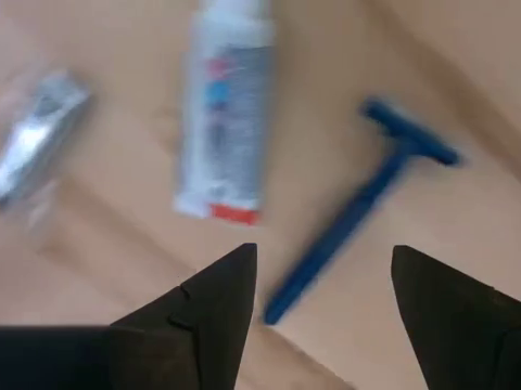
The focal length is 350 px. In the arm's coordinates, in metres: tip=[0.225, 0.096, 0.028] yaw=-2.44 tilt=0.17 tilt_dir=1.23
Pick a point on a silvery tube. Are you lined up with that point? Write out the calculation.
Silvery tube: pixel (29, 142)
Going straight down, the gripper lands at: (339, 201)
Gap right in the picture: about -0.125 m
Gap up in the picture: about 0.021 m
Picture right, in the arm's axes = (cos(yaw), sin(yaw)) = (cos(-2.44), sin(-2.44)) = (-0.764, -0.645)
Picture up, in the arm's axes = (-sin(yaw), cos(yaw)) = (0.645, -0.764)
Move = gap right * picture right + gap up * picture up = -0.125 * (-0.764, -0.645) + 0.021 * (0.645, -0.764) = (0.109, 0.065) m
New position = tip + move = (0.225, 0.096) + (0.109, 0.065) = (0.334, 0.161) m
Distance to move = sqrt(0.109^2 + 0.065^2) = 0.127 m
Lined up (within 0.02 m)? 0.127 >= 0.02, so no
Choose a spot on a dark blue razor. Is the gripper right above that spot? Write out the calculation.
Dark blue razor: pixel (360, 206)
Going straight down, the gripper lands at: (339, 201)
Gap right in the picture: about 0.008 m
Gap up in the picture: about 0.001 m
Picture right, in the arm's axes = (cos(yaw), sin(yaw)) = (cos(-2.44), sin(-2.44)) = (-0.764, -0.645)
Picture up, in the arm's axes = (-sin(yaw), cos(yaw)) = (0.645, -0.764)
Move = gap right * picture right + gap up * picture up = 0.008 * (-0.764, -0.645) + 0.001 * (0.645, -0.764) = (-0.005, -0.006) m
New position = tip + move = (0.225, 0.096) + (-0.005, -0.006) = (0.220, 0.090) m
Distance to move = sqrt((-0.005)^2 + (-0.006)^2) = 0.008 m
Lined up (within 0.02 m)? 0.008 < 0.02, so yes
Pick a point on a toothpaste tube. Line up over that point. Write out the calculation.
Toothpaste tube: pixel (226, 108)
Going straight down, the gripper lands at: (339, 201)
Gap right in the picture: about -0.039 m
Gap up in the picture: about 0.039 m
Picture right, in the arm's axes = (cos(yaw), sin(yaw)) = (cos(-2.44), sin(-2.44)) = (-0.764, -0.645)
Picture up, in the arm's axes = (-sin(yaw), cos(yaw)) = (0.645, -0.764)
Move = gap right * picture right + gap up * picture up = -0.039 * (-0.764, -0.645) + 0.039 * (0.645, -0.764) = (0.055, -0.005) m
New position = tip + move = (0.225, 0.096) + (0.055, -0.005) = (0.280, 0.091) m
Distance to move = sqrt(0.055^2 + (-0.005)^2) = 0.055 m
Lined up to begin with (within 0.02 m)? 0.055 >= 0.02, so no
